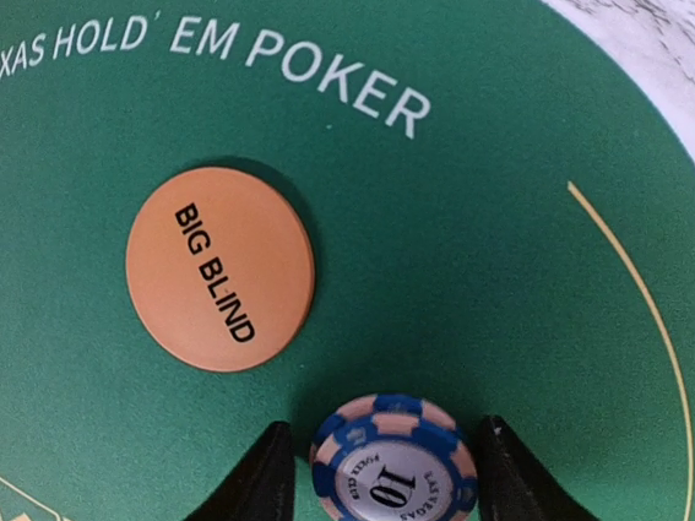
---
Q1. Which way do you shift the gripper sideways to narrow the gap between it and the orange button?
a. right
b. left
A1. b.

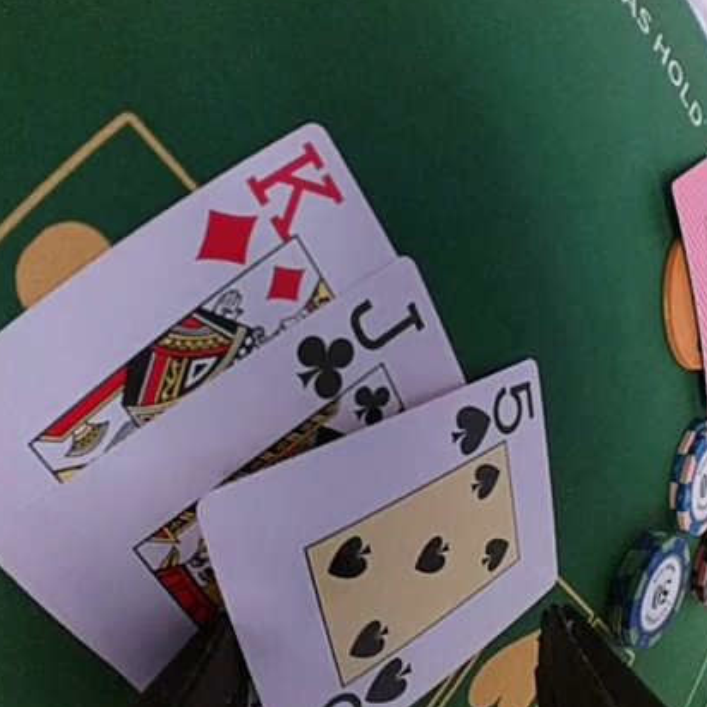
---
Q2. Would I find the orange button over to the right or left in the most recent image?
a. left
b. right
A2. b.

